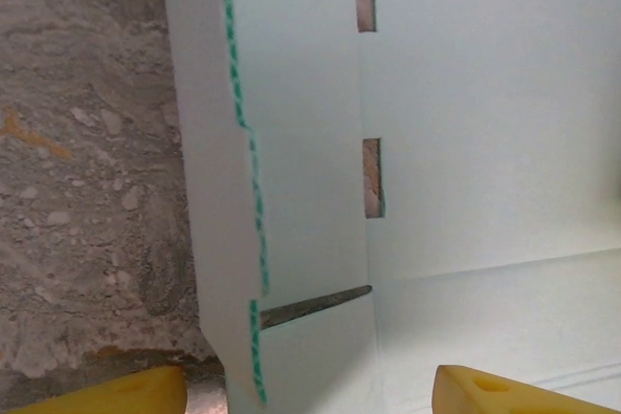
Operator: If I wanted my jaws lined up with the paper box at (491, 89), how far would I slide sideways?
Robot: It comes to 1.9 in right.
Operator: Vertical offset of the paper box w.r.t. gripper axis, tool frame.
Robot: Shift 2.4 in up to line up.
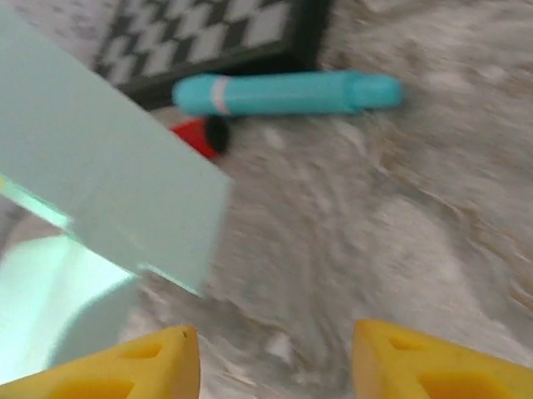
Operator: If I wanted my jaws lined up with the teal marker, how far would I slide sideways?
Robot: It comes to 1.6 in right.
